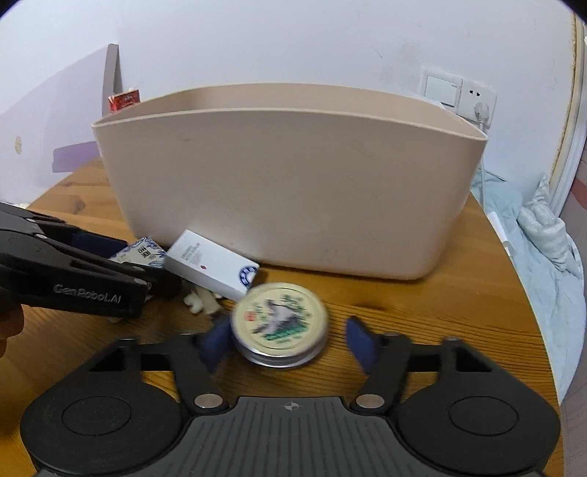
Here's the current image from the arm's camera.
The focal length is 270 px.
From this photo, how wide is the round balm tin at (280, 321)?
Approx. 47 millimetres
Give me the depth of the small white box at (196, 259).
Approx. 172 millimetres
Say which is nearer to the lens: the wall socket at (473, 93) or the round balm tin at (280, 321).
The round balm tin
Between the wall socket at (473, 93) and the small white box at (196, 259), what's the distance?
Approx. 602 millimetres
